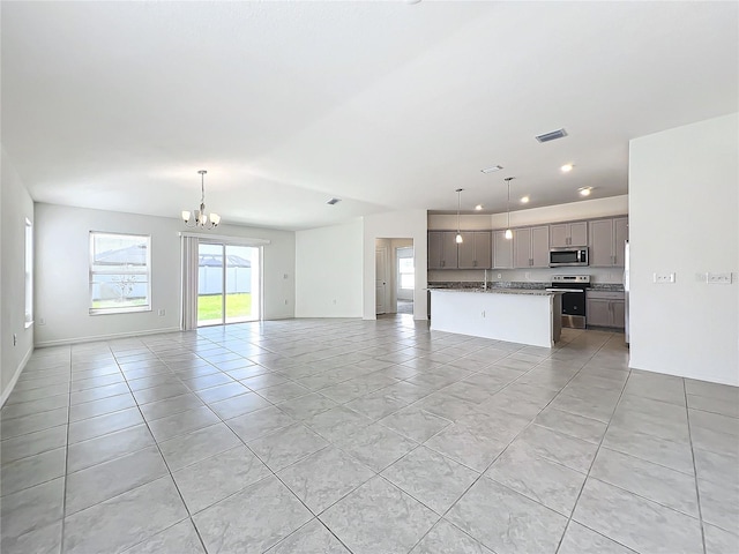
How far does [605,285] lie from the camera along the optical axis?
6.63 m

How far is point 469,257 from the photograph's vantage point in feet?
26.7

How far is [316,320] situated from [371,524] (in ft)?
23.8

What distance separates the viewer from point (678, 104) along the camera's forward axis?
2902 millimetres

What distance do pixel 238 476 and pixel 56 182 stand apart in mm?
5321

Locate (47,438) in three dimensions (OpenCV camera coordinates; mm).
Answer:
(-2446, 1225, 2395)

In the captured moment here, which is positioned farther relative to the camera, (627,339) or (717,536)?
(627,339)

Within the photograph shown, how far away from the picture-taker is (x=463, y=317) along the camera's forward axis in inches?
247

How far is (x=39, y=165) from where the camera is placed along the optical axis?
12.8 ft

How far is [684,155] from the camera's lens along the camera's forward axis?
3.42 metres

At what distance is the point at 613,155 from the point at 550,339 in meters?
2.78

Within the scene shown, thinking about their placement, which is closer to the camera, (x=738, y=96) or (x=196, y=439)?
(x=196, y=439)

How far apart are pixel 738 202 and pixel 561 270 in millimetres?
4178

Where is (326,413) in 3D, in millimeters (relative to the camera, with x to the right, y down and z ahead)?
(-376, 1188, 2734)

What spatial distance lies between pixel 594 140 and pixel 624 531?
3749 millimetres

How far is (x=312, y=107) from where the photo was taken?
279 cm

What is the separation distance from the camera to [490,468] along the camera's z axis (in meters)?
1.95

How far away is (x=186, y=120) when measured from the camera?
2936 millimetres

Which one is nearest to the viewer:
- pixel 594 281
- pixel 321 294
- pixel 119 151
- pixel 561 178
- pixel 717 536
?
pixel 717 536

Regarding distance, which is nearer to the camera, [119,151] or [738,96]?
[738,96]

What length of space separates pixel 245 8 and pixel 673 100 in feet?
11.8

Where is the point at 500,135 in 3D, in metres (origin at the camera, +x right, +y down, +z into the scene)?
(1.43, -1.54, 3.44)

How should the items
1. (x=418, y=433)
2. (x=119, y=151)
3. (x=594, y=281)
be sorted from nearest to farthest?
1. (x=418, y=433)
2. (x=119, y=151)
3. (x=594, y=281)
